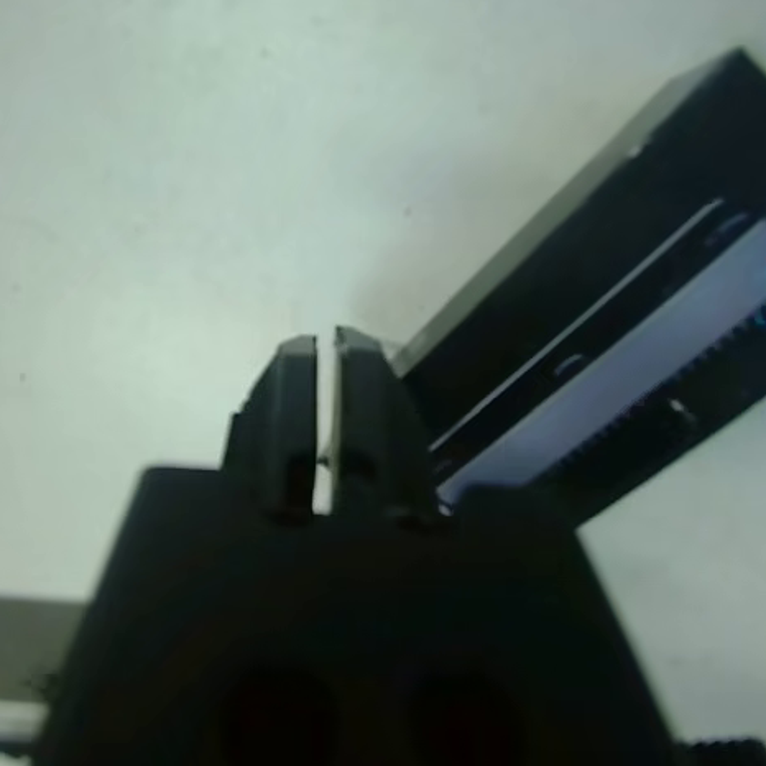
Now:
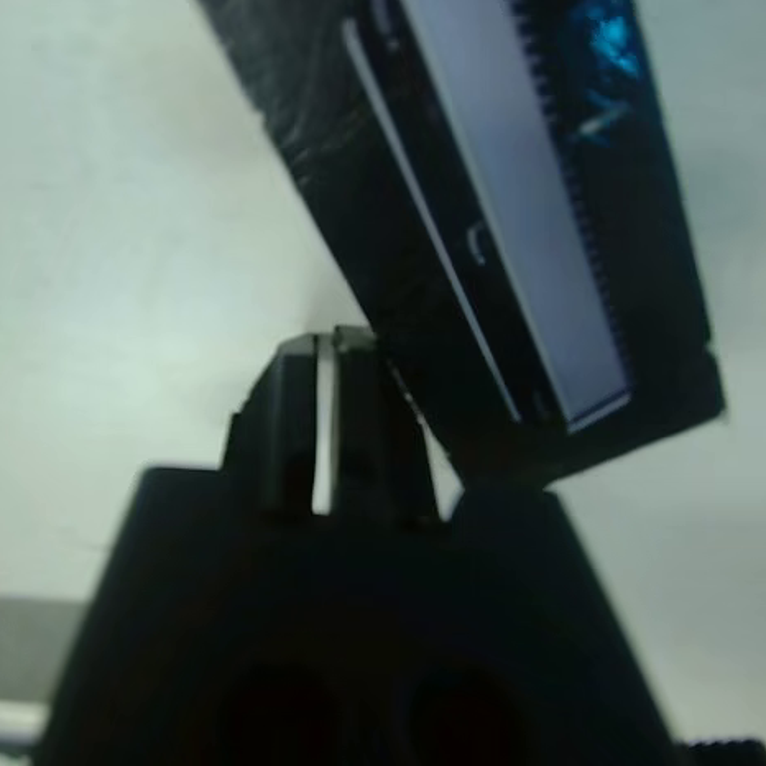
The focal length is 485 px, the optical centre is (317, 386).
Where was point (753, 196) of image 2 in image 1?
out of view
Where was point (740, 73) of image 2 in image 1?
out of view
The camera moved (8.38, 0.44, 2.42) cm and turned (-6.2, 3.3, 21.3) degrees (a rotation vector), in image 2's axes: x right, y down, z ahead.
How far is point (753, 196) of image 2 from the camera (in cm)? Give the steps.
Match in image 1: out of view, so can't triangulate
Depth ≈ 10.3 cm
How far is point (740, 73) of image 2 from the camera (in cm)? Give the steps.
Match in image 1: out of view, so can't triangulate
Depth ≈ 9.1 cm
